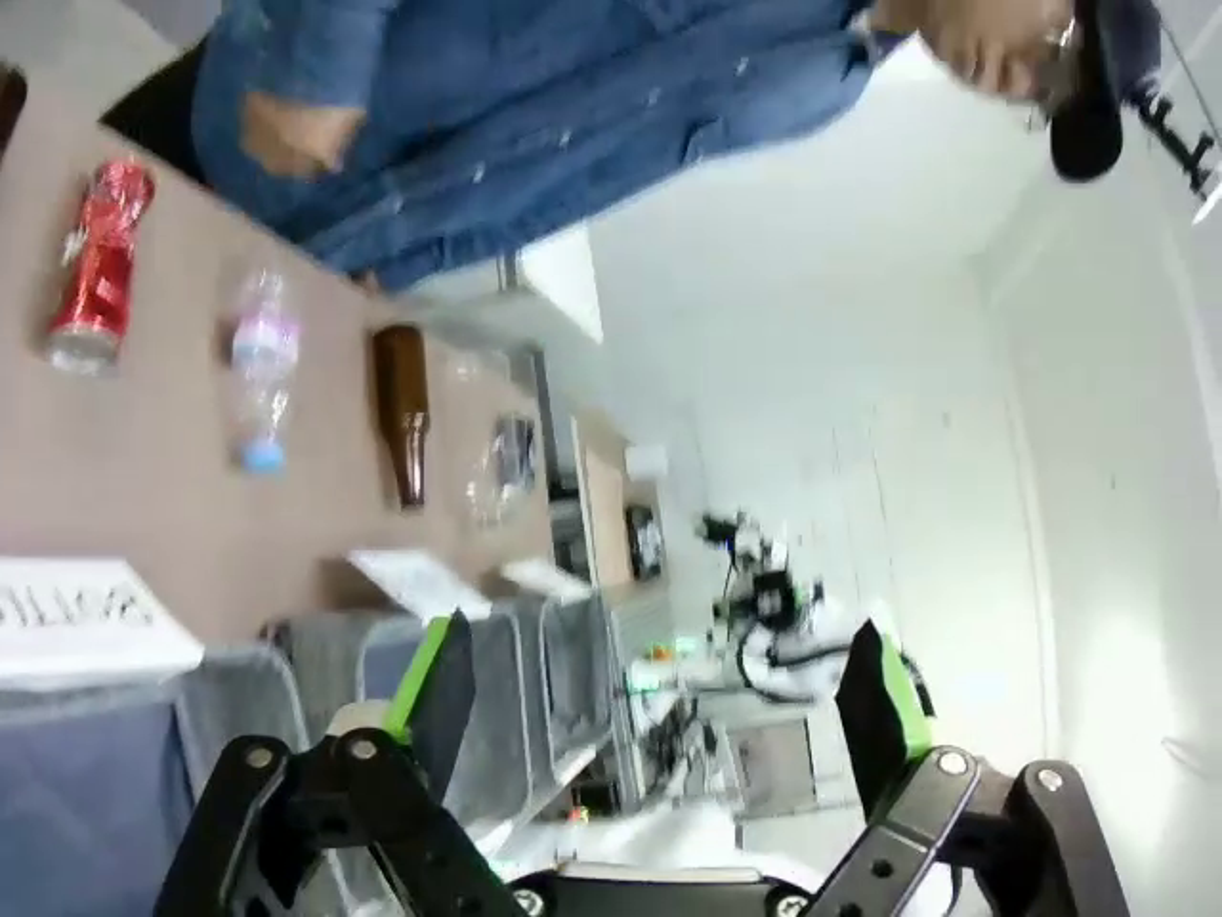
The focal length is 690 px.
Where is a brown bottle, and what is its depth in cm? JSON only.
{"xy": [401, 386], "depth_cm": 69.6}
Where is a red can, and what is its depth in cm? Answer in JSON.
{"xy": [100, 249], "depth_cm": 32.6}
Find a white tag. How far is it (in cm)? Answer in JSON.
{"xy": [413, 577], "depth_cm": 60.6}
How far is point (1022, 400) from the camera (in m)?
3.016
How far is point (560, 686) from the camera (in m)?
1.033
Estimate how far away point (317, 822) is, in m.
0.093
